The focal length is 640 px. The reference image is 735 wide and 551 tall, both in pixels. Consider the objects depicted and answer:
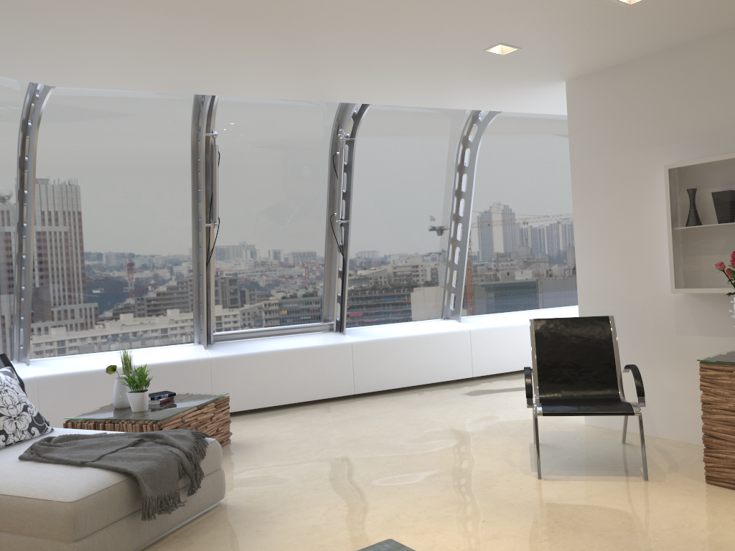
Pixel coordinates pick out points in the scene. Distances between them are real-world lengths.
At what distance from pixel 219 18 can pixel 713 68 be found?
334cm

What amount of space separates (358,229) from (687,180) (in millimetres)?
3667

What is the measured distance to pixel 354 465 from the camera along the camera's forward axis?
15.1ft

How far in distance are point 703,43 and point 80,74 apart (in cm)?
437

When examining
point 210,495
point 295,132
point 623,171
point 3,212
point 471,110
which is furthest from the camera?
point 471,110

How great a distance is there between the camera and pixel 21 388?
172 inches

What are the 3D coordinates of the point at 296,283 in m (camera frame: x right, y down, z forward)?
(-0.79, 0.09, 7.13)

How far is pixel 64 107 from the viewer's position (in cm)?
563

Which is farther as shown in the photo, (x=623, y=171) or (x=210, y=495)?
(x=623, y=171)

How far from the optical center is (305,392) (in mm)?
6776

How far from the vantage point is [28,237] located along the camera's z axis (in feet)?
18.7

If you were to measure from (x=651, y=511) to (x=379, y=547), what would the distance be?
1518 millimetres

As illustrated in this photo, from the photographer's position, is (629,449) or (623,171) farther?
(623,171)

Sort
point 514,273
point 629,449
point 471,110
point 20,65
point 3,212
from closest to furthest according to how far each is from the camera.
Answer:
point 20,65 < point 629,449 < point 3,212 < point 471,110 < point 514,273

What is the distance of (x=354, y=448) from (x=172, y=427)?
4.63 ft

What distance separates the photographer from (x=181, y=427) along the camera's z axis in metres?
4.81

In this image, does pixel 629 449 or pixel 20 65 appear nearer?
pixel 20 65

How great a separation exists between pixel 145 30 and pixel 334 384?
4.21m

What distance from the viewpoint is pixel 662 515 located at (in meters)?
3.42

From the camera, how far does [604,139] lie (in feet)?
16.8

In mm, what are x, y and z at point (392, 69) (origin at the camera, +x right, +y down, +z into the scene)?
(191, -1543, 4776)

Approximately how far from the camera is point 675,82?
182 inches

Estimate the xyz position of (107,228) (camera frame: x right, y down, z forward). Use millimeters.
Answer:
(-2517, -455, 6158)
